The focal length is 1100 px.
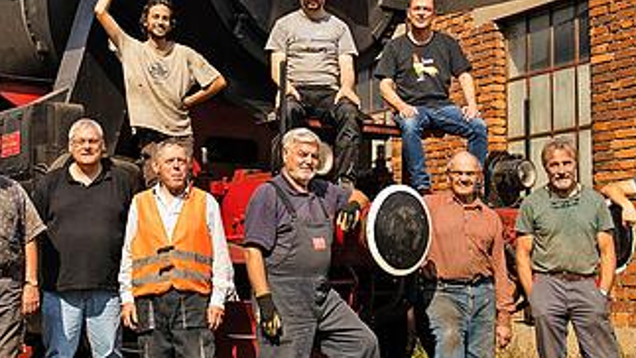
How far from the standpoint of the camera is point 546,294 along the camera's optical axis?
5768 mm

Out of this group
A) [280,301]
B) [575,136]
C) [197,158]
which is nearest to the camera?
[280,301]

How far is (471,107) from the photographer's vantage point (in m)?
6.22

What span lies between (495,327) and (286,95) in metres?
1.63

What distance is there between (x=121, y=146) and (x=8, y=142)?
0.70m

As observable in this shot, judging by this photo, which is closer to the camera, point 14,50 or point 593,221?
point 593,221

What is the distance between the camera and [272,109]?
21.9 feet

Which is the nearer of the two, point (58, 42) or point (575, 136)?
point (58, 42)

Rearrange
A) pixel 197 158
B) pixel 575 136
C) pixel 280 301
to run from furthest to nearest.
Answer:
pixel 575 136 → pixel 197 158 → pixel 280 301

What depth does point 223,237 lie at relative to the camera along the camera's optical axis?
5617mm

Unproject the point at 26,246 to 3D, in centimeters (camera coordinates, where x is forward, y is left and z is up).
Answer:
(581, 155, -36)

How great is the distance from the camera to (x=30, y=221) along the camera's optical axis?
5.79 meters

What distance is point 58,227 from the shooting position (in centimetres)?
594

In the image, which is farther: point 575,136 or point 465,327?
point 575,136

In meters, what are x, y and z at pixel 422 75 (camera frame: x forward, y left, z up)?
(6.23, -0.59, 0.59)

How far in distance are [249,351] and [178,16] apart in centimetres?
205

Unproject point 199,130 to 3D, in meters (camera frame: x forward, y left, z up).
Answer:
(6.79, 0.73, 0.30)

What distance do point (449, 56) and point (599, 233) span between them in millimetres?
1331

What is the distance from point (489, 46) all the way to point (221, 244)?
5.68m

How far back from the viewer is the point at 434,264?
5687mm

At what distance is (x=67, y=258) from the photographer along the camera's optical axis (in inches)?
233

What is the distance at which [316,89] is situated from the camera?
603 cm

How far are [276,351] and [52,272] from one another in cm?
140
